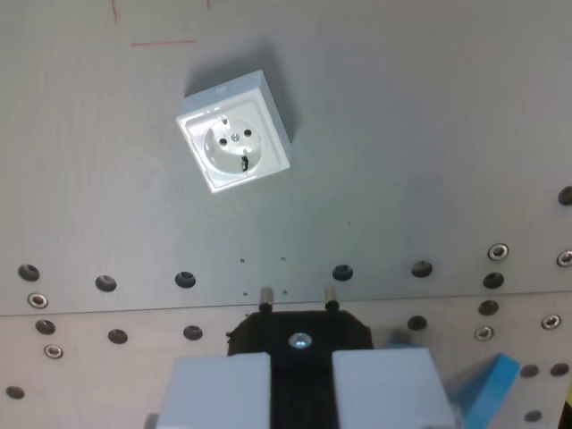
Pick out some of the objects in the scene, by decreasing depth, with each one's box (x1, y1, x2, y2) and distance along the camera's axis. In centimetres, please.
- blue plastic block: [452, 354, 519, 429], 52.6 cm
- white power socket: [177, 71, 290, 192], 38.2 cm

